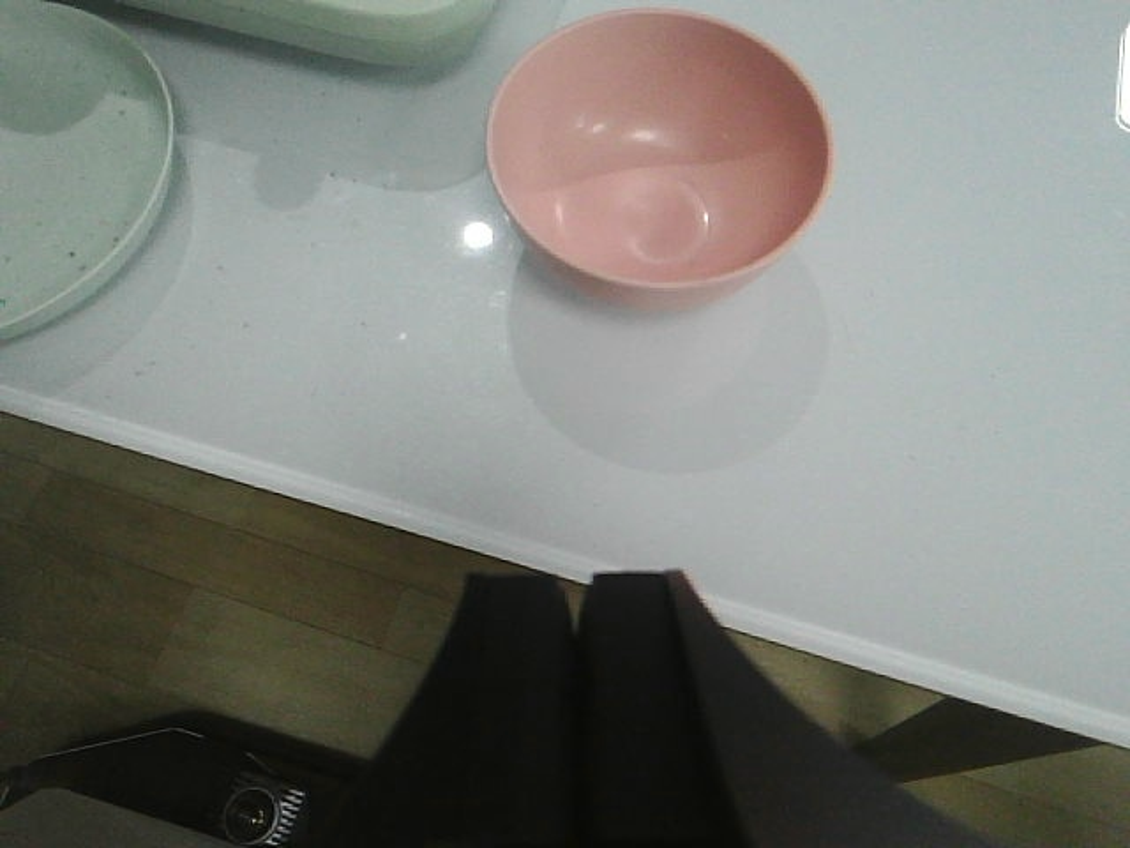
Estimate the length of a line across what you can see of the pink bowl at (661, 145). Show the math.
Actual size: about 12.7 cm
Edge pixels: (541, 43), (774, 256)
Size in pixels = sqrt((774 - 541)^2 + (256 - 43)^2) = 316 px
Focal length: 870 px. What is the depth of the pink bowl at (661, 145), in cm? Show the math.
Distance from the camera = focal length * actual size / size in pixels = 870 * 12.7 / 316 = 35.0 cm
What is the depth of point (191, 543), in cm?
112.0
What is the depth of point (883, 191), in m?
0.398
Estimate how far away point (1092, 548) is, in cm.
33.3
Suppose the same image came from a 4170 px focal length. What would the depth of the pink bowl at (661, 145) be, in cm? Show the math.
Distance from the camera = focal length * actual size / size in pixels = 4170 * 12.7 / 316 = 167.6 cm
